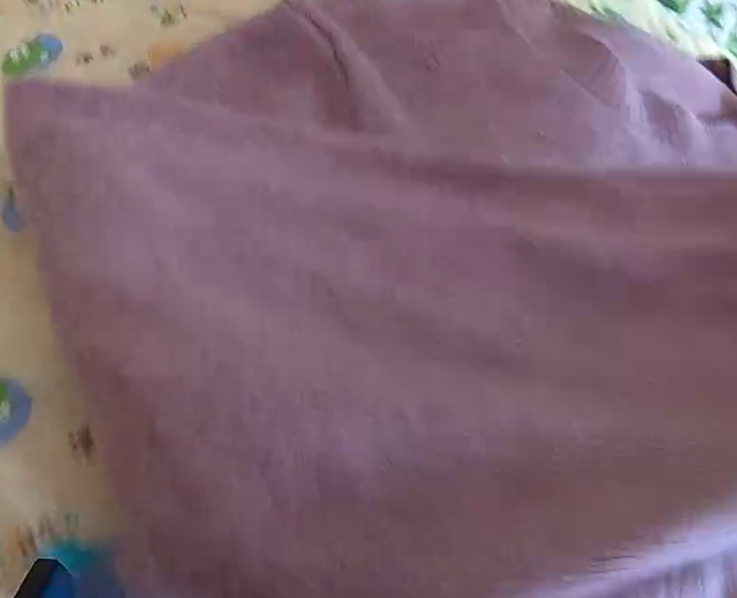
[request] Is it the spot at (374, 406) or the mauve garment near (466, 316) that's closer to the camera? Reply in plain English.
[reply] The spot at (374, 406) is nearer.
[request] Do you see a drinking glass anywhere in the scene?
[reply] No, there isn't one.
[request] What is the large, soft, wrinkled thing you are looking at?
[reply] It is a piece of mauve fabric, possibly a garment.
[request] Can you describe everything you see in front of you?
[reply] A mauve piece of fabric fills most of the view, with some folds and wrinkles near the top. It lies over a pale yellow surface printed with small colorful patterns, and small dark objects show at the lower left and upper right edges. The picture is somewhat blurry.
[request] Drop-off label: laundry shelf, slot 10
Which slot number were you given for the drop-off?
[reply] The drop-off is slot 10.
